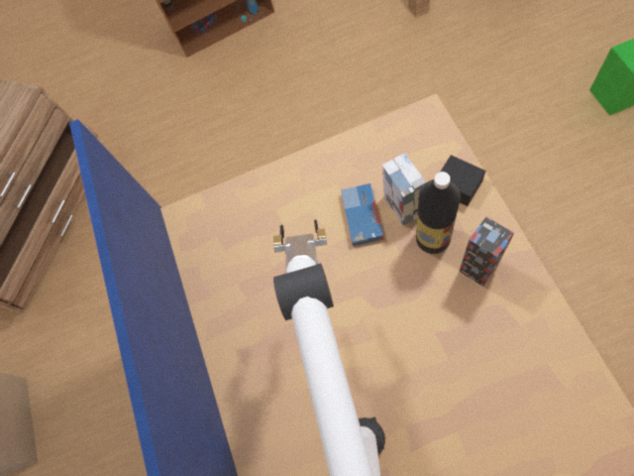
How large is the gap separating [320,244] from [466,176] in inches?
22.63

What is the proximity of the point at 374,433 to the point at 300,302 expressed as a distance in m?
0.484

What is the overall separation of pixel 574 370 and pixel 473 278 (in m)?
0.297

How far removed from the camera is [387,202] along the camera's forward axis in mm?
1395

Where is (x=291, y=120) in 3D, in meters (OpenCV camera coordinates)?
(-0.127, -0.590, 2.624)

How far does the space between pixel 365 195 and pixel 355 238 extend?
124 millimetres

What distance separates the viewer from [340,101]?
8.614 ft

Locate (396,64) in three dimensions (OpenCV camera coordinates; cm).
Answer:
(40.7, -88.2, 266.3)

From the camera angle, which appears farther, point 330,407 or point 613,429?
point 613,429

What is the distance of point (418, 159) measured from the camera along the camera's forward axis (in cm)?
143.3

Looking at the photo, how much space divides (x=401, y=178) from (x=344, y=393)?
0.684 meters

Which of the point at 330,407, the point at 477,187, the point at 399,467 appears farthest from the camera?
the point at 477,187

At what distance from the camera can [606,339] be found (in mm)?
2012

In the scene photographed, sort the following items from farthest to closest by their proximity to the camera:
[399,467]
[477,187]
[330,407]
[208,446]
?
[477,187]
[399,467]
[208,446]
[330,407]

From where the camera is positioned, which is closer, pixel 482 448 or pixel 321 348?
pixel 321 348

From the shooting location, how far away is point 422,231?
1230mm

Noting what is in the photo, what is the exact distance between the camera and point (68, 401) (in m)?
2.228

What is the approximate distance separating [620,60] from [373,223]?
154.8cm

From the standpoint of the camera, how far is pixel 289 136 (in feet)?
8.494

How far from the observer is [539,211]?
7.384 ft

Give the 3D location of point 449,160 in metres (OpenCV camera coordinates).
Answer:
(0.342, -0.201, 1.351)

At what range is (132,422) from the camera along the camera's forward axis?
2.153 meters

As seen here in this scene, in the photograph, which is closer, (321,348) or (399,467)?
(321,348)
